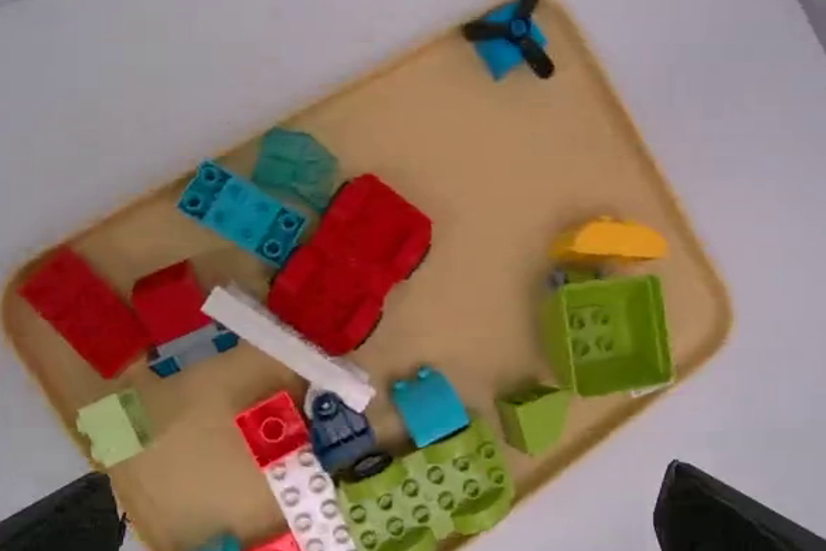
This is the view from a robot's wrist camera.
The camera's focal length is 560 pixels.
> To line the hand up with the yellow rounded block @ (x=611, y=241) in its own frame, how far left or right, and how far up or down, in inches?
5.4 inches right; 1.7 inches down
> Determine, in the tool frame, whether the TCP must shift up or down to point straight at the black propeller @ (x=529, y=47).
Up
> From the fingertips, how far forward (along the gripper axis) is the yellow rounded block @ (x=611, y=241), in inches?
About 9.6 inches
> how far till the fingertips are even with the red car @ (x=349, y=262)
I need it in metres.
About 0.213 metres
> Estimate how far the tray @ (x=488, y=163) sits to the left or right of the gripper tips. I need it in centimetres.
6.5 centimetres right
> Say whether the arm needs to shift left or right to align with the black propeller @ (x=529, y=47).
Right
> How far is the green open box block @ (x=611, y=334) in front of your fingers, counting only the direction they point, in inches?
About 8.6 inches
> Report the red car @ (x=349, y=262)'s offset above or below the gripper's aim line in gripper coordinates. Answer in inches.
1.8 inches down
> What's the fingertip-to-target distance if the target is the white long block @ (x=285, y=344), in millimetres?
About 196 millimetres
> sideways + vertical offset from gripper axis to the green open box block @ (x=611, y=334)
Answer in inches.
5.4 inches right; 3.7 inches down
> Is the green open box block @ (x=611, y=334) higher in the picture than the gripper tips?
Yes
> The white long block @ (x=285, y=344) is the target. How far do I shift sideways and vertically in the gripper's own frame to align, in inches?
2.0 inches left; 2.9 inches down
